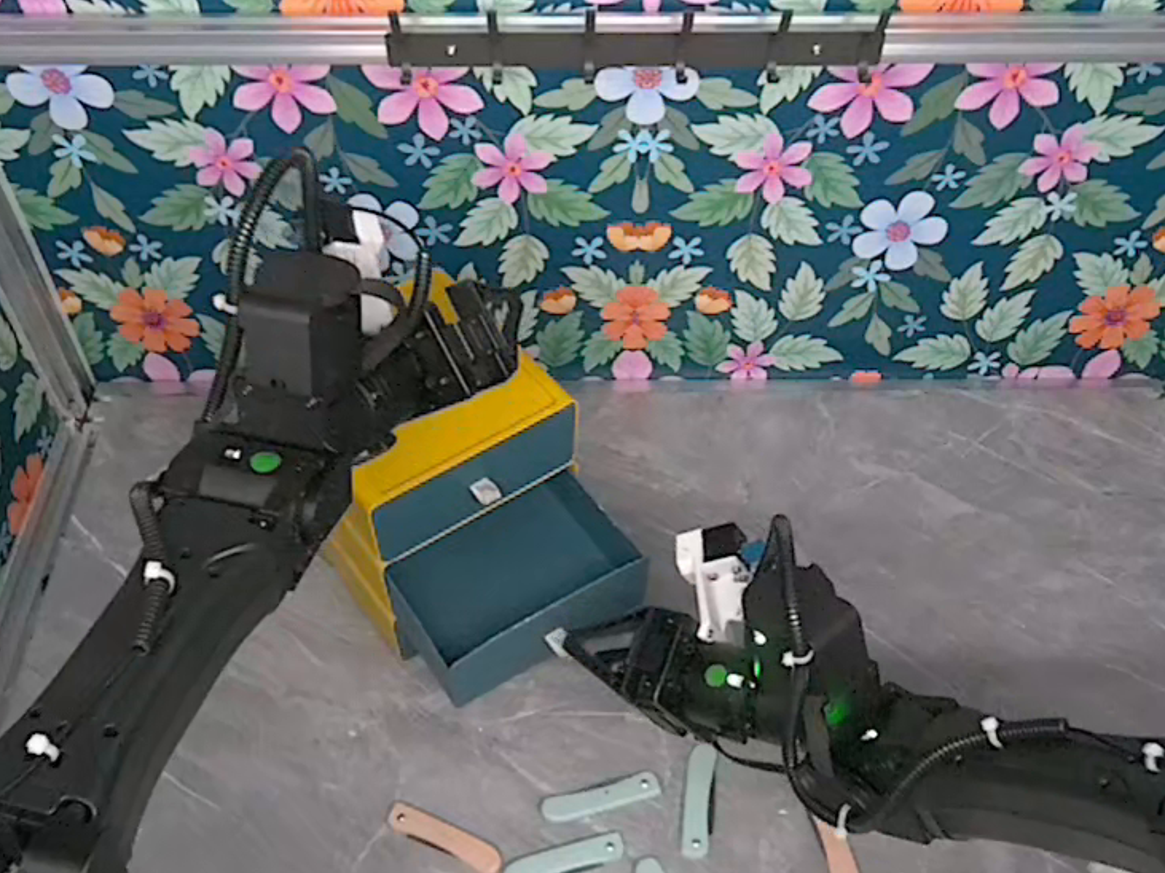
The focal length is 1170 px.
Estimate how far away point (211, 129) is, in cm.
103.1
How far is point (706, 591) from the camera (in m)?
0.809
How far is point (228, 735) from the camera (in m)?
0.992
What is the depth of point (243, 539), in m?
0.564
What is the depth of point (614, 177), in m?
1.074
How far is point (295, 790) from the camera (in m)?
0.946
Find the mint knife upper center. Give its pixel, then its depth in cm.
(644, 787), 93.8 cm
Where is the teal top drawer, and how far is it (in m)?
(458, 494), 0.881 m
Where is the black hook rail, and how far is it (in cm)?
(786, 48), 91.4 cm
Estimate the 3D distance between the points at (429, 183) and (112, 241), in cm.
31.2
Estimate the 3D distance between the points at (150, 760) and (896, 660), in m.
0.696
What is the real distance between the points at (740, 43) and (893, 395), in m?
0.441
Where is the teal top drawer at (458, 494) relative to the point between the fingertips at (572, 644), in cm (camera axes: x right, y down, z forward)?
-8.7, -11.0, 2.5
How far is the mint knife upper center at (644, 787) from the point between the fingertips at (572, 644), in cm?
16.1
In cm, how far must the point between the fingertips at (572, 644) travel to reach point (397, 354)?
26.3
